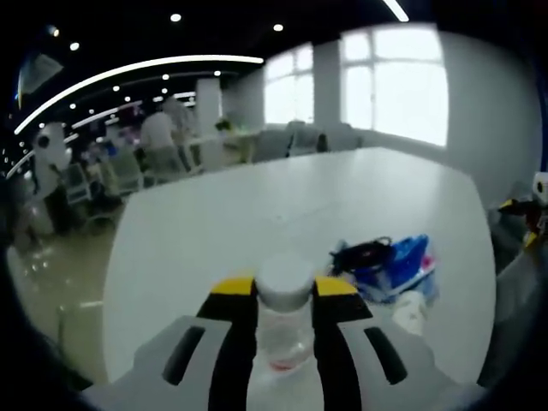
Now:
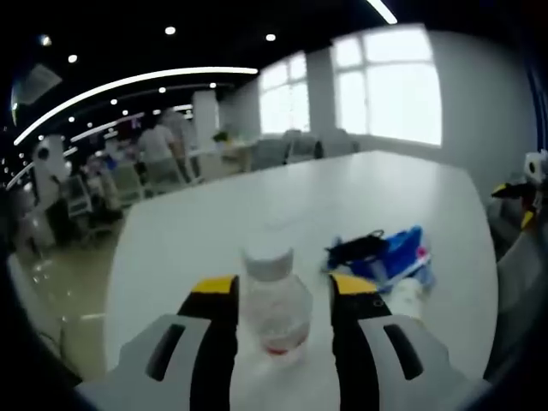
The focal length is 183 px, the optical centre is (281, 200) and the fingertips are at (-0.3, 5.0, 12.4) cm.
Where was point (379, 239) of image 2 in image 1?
[385, 246]
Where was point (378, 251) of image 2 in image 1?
[384, 259]
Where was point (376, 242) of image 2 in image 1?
[382, 250]
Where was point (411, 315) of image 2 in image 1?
[412, 331]
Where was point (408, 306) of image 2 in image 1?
[411, 322]
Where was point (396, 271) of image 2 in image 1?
[401, 281]
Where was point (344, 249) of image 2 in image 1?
[349, 255]
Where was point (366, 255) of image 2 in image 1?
[372, 264]
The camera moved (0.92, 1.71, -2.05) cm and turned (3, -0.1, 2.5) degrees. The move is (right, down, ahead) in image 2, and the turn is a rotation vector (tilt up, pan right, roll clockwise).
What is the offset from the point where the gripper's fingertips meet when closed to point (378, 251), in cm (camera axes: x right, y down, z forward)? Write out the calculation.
Match in image 1: (384, 259)
Lens distortion: too large to triangulate
Estimated depth ~ 27.3 cm
Right of the camera ~ 16.7 cm
Down from the camera ~ 8.6 cm
Offset = (right, down, depth) - fingertips = (16.7, 8.6, 27.3) - (-0.3, 5.0, 12.4) = (17.0, 3.6, 14.9) cm
Would the fingertips close on that exact spot? no
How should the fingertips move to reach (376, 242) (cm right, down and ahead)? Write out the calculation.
Match in image 1: (382, 250)
Lens distortion: too large to triangulate
Estimated depth ~ 29.5 cm
Right of the camera ~ 17.2 cm
Down from the camera ~ 7.6 cm
Offset = (right, down, depth) - fingertips = (17.2, 7.6, 29.5) - (-0.3, 5.0, 12.4) = (17.5, 2.6, 17.1) cm
Would the fingertips close on that exact spot? no
